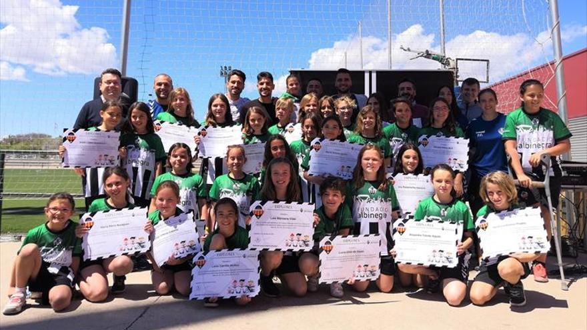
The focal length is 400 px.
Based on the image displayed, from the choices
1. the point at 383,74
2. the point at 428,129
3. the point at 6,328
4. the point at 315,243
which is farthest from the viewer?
the point at 383,74

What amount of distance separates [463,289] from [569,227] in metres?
3.42

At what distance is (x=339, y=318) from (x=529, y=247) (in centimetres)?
178

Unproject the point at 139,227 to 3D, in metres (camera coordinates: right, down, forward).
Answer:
(-1.41, 0.57, 3.65)

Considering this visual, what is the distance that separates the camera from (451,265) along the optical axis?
11.6ft

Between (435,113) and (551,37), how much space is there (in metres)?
2.35

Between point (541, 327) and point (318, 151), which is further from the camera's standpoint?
point (318, 151)

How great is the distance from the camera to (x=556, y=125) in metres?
4.30

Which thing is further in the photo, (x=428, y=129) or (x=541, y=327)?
(x=428, y=129)

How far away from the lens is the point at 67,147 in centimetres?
416

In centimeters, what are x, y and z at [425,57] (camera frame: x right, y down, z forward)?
(413, -337, 1246)

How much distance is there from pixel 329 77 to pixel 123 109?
4210 mm

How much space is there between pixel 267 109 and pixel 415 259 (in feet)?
8.75

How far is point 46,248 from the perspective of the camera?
135 inches

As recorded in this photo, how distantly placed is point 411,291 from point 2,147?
21.9ft

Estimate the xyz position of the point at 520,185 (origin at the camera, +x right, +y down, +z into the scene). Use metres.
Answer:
(2.35, 0.21, 4.13)

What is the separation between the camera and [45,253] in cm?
342

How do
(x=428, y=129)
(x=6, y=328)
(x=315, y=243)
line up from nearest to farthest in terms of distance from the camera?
1. (x=6, y=328)
2. (x=315, y=243)
3. (x=428, y=129)

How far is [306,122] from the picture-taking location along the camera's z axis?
175 inches

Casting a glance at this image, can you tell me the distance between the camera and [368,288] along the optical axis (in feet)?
13.1

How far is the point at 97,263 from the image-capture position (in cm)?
365

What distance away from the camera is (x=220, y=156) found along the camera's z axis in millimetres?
4504
